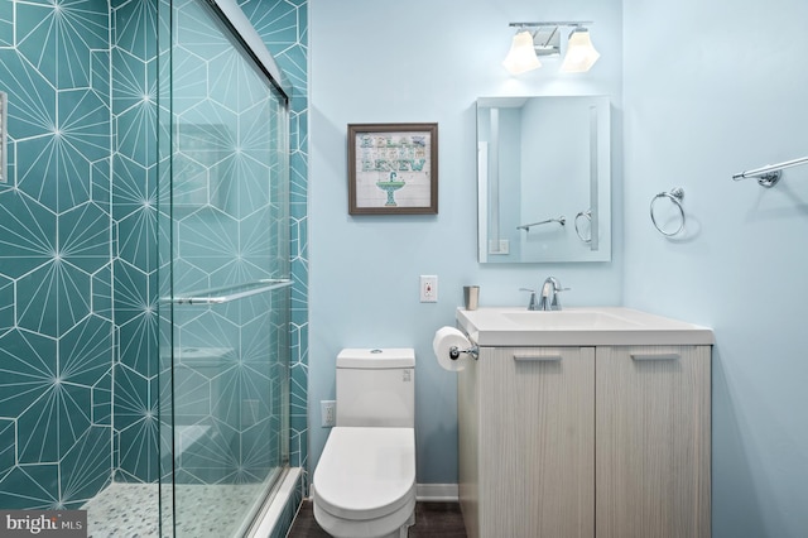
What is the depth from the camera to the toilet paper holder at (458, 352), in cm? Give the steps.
Edge pixels: (448, 353), (478, 353)
True span parallel to the image plane ≈ 11.2 cm
Span in pixels = 478 - 448 = 30 px
Focal length ≈ 370 px
Distance from the camera = focal length × true span / span in pixels = 370 × 11.2 / 30 = 138.1 cm
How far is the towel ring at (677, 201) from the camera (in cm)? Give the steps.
Edge pixels: (672, 189), (672, 237)
True span parallel to the image plane ≈ 18.4 cm
Span in pixels = 237 - 189 = 48 px
Distance from the camera = focal length × true span / span in pixels = 370 × 18.4 / 48 = 141.8 cm
